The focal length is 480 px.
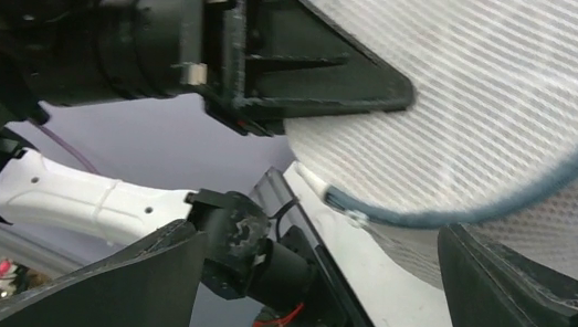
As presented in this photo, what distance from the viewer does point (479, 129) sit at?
190mm

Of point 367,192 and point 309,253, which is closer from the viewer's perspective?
point 367,192

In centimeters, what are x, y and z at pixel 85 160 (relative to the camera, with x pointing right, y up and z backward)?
(-28.3, 0.4, -69.8)

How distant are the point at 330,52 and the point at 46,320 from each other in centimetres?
18.2

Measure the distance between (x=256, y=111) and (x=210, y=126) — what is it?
523 millimetres

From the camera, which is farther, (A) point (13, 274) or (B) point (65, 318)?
(A) point (13, 274)

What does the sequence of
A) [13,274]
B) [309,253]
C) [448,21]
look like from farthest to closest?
1. [13,274]
2. [309,253]
3. [448,21]

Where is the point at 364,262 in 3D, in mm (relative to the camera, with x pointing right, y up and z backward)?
(75, -98, -468)

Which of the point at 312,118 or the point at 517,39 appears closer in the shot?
the point at 517,39

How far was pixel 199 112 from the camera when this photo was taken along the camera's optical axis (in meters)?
0.73

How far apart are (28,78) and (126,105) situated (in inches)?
17.09

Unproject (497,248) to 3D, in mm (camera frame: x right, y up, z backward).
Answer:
(50, -20, -111)

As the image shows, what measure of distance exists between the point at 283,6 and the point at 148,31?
6.8cm

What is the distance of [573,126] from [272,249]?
353 mm

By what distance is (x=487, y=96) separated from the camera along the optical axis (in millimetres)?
194

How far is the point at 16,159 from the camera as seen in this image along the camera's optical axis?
0.50m

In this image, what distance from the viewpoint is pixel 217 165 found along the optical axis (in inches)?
29.96

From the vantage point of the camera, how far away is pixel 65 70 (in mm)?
263

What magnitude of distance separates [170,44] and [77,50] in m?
0.05

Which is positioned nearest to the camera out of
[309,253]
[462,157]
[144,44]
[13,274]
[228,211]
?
[462,157]

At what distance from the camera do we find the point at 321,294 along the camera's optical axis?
479 millimetres

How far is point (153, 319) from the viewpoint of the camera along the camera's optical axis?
0.11 metres

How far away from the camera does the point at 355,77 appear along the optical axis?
224mm
